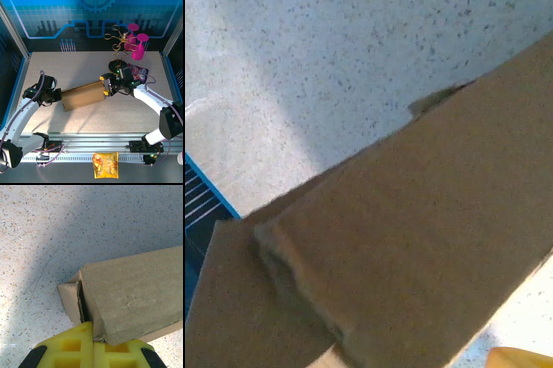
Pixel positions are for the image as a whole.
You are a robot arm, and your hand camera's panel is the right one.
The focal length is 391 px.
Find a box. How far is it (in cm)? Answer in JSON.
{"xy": [428, 250], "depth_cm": 9.5}
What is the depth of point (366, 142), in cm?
30.1
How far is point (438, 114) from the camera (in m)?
0.116
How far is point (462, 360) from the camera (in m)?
0.408
